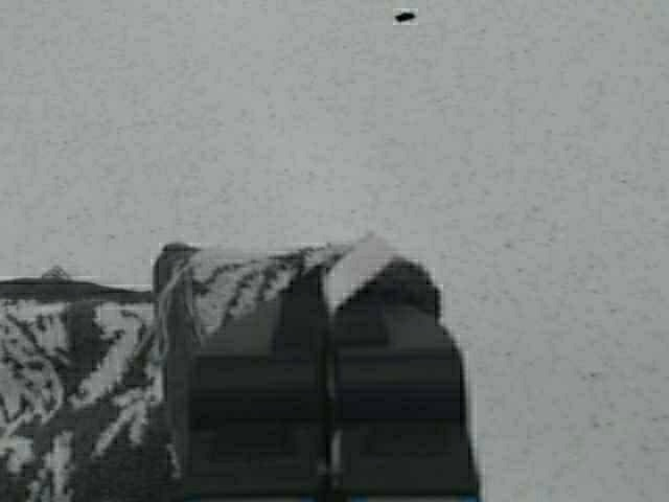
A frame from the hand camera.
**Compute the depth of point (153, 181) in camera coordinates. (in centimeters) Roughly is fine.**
31 centimeters

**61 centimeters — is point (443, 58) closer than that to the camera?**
Yes

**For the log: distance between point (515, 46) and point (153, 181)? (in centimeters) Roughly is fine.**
18 centimeters

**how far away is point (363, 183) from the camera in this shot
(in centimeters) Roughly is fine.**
29 centimeters

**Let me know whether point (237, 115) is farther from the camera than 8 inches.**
Yes

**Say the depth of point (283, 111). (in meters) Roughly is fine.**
0.32 meters

